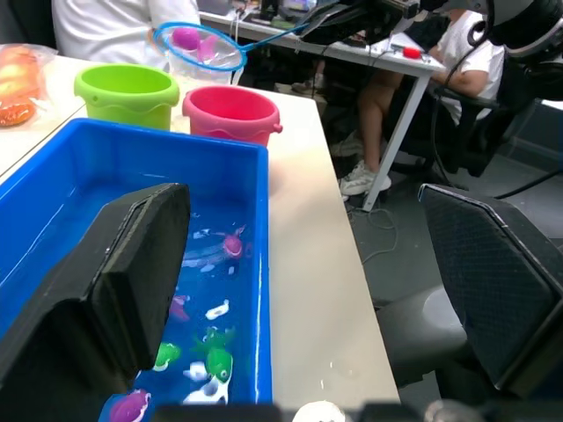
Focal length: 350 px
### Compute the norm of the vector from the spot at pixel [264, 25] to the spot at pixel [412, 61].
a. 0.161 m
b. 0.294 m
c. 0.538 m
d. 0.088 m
c. 0.538 m

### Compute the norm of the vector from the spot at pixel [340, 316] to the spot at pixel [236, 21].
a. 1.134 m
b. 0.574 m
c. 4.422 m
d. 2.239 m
a. 1.134 m

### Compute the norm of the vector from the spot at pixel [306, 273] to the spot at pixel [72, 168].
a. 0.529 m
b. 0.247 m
b. 0.247 m

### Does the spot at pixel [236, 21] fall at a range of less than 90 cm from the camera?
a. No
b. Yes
a. No

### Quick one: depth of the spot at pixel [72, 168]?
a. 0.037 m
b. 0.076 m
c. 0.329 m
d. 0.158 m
c. 0.329 m

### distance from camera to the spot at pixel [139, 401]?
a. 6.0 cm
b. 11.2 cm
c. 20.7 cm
c. 20.7 cm

